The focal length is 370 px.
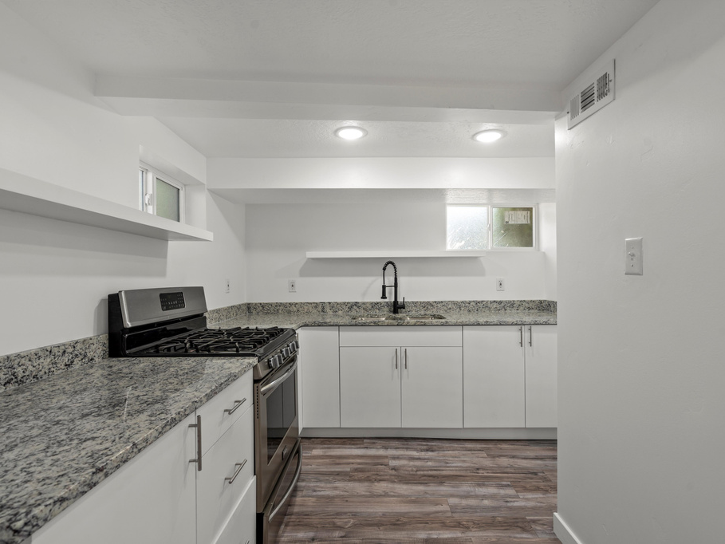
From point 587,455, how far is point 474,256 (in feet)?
6.32

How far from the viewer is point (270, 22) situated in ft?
4.30

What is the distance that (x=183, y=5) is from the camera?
4.06ft

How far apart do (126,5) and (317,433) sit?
2.71 meters

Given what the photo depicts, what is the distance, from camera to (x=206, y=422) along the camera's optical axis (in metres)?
1.15

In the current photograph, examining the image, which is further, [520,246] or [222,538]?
[520,246]

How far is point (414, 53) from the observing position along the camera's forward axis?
1.48 meters

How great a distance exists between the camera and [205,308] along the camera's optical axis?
7.88ft

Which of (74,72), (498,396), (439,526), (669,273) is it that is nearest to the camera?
(669,273)

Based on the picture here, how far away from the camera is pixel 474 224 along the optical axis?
3.44 meters

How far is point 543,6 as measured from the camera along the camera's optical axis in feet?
3.99

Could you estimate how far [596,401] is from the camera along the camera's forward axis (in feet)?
4.80

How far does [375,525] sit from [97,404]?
4.65ft

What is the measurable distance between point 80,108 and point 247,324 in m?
1.66

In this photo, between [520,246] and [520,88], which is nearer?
[520,88]

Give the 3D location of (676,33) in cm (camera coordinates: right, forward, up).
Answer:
(95, 109, 72)

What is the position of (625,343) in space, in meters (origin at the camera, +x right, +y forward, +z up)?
(0.94, 1.30, -0.26)

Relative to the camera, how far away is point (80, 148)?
4.95 ft

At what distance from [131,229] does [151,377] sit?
2.38 ft

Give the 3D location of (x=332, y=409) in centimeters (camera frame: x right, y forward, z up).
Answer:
(-23, 281, -105)

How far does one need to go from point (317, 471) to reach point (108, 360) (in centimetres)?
141

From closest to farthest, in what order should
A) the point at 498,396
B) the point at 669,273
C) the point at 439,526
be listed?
the point at 669,273 < the point at 439,526 < the point at 498,396

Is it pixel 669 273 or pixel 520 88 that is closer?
pixel 669 273
